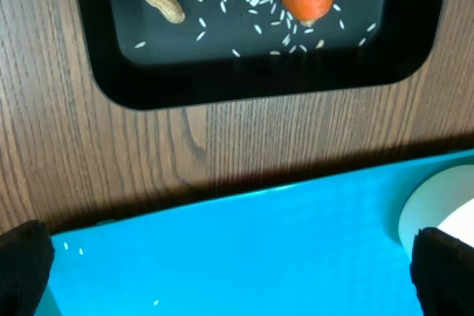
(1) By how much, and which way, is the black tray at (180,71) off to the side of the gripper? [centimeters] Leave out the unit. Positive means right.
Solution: -3.1
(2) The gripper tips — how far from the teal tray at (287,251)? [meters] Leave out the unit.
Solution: 0.248
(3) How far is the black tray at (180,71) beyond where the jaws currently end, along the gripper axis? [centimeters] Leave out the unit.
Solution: 14.4
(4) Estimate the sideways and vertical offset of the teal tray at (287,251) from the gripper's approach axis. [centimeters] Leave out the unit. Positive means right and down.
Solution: 4.6, 17.9
